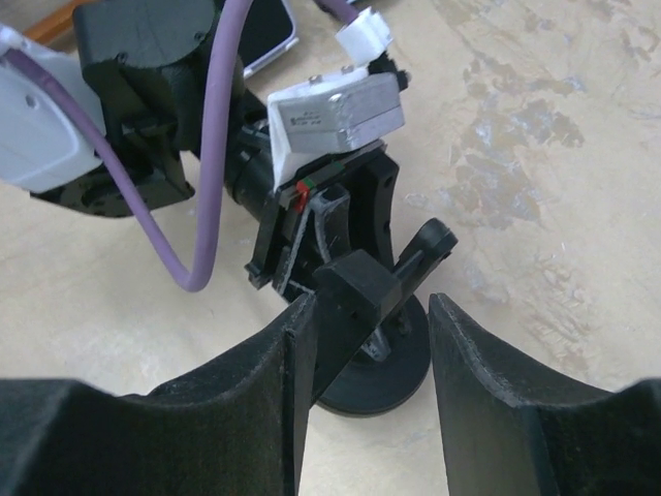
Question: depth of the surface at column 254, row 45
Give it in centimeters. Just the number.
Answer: 39.9

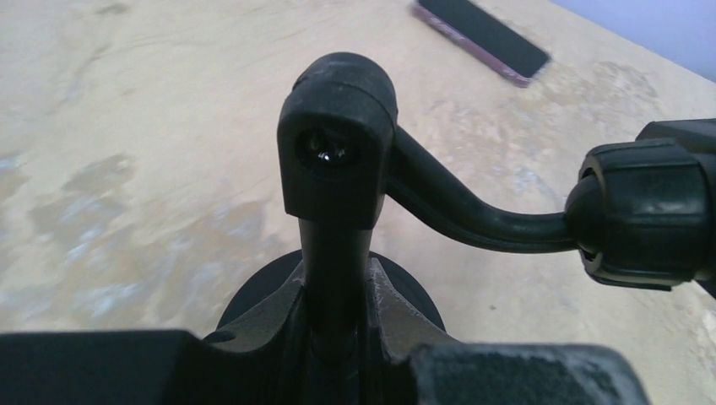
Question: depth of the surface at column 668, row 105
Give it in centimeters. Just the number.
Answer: 40.9

